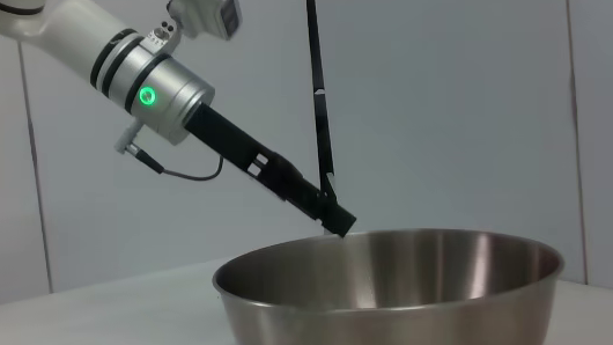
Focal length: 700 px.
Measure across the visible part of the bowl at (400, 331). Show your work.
True size ≈ 18.0 cm
Opposite edges: (237, 341), (547, 325)
Apparent size = √((547 − 237)² + (341 − 325)²) = 310 px
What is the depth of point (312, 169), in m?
1.020
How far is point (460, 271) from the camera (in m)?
0.519
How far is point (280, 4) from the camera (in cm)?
98.1
